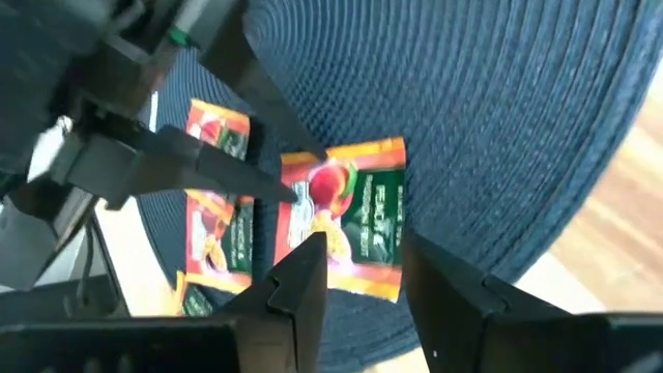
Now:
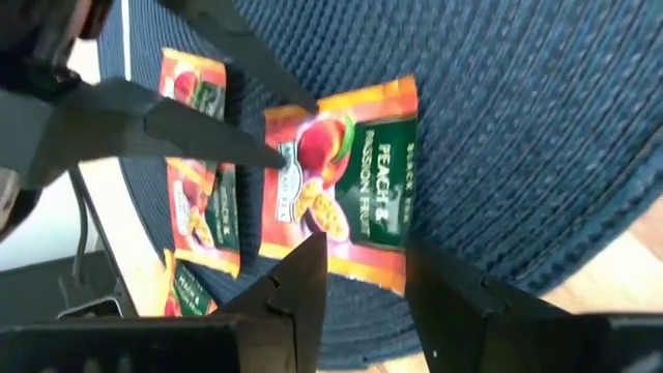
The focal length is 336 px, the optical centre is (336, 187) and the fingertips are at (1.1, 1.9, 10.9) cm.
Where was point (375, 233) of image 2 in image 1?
[372, 254]
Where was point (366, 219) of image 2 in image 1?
[365, 243]
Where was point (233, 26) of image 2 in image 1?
[271, 96]
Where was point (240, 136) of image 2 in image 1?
[263, 175]
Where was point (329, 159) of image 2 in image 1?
[337, 195]
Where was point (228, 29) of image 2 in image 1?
[267, 99]
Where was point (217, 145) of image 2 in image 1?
[245, 182]
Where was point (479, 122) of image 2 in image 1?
[449, 171]
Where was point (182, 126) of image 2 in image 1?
[222, 167]
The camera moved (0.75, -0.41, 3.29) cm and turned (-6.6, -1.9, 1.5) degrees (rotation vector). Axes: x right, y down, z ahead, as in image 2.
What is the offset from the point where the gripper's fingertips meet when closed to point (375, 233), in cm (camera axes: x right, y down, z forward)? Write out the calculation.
In image 1: (372, 254)
Lens distortion: small
Without the rotation = (372, 254) rotated by (6.6, 1.9, -1.5) degrees = (384, 214)
Parallax in y = 214 − 233 = -19 px
Pixels from centre = 214 − 187 = 27 px
Depth = (focal length × move down − pixels from centre × move ahead) ÷ parallax = (336 × (-0.41) − 27 × 3.29) ÷ (-19) = (-137.76 − 88.83) ÷ (-19) = -226.59 ÷ (-19) = 11.9 cm
Right of the camera = (x − centre x) × depth ÷ focal length = (375 − 336) × 11.9 ÷ 336 = 1.4 cm
Down from the camera = (y − centre y) × depth ÷ focal length = (233 − 187) × 11.9 ÷ 336 = 1.6 cm
Offset = (right, down, depth) − fingertips = (1.4, 1.6, 11.9) − (1.1, 1.9, 10.9) = (0.3, -0.3, 1.0) cm
If I closed now, would that point be between the fingertips? maybe
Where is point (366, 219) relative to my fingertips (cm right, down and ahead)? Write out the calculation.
In image 1: (365, 243)
Lens distortion: small
Without the rotation = (365, 243) rotated by (6.6, 1.9, -1.5) degrees = (377, 203)
Parallax in y = 203 − 219 = -16 px
Pixels from centre = 203 − 187 = 16 px
Depth = (focal length × move down − pixels from centre × move ahead) ÷ parallax = (336 × (-0.41) − 16 × 3.29) ÷ (-16) = (-137.76 − 52.64) ÷ (-16) = -190.4 ÷ (-16) = 11.9 cm
Right of the camera = (x − centre x) × depth ÷ focal length = (366 − 336) × 11.9 ÷ 336 = 1.1 cm
Down from the camera = (y − centre y) × depth ÷ focal length = (219 − 187) × 11.9 ÷ 336 = 1.1 cm
Offset = (right, down, depth) − fingertips = (1.1, 1.1, 11.9) − (1.1, 1.9, 10.9) = (0.0, -0.8, 1.0) cm
If I closed now, would that point be between the fingertips? maybe
